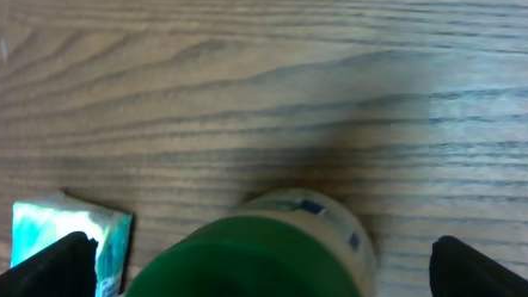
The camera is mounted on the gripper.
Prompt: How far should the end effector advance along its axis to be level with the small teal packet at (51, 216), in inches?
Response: 2.6

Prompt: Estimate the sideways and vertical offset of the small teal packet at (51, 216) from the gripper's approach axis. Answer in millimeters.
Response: left: 100, down: 44

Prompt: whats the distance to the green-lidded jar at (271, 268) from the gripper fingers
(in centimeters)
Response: 0.7

